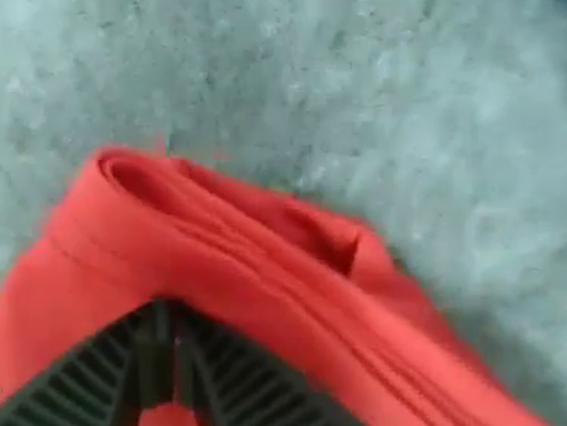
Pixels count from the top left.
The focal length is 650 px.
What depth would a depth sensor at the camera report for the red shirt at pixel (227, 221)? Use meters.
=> 0.13 m
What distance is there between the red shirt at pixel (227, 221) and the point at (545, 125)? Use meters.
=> 0.07 m
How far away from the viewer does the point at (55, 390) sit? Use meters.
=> 0.10 m
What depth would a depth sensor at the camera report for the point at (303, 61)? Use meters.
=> 0.15 m
